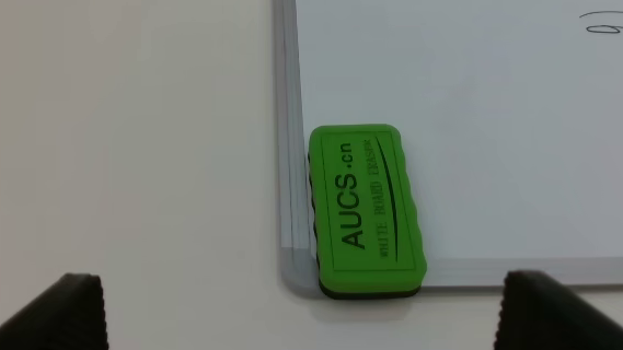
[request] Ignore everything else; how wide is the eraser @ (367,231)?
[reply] The eraser @ (367,231) is roughly 4.9 centimeters across.
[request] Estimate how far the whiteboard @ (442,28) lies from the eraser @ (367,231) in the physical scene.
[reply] The eraser @ (367,231) and the whiteboard @ (442,28) are 19.3 centimeters apart.
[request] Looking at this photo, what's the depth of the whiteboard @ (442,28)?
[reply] The photo places the whiteboard @ (442,28) at a depth of 45.1 centimeters.
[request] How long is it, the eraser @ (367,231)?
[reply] At full length, the eraser @ (367,231) measures close to 9.0 centimeters.
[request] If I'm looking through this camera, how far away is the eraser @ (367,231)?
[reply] The estimated depth of the eraser @ (367,231) from the camera is 31.3 centimeters.
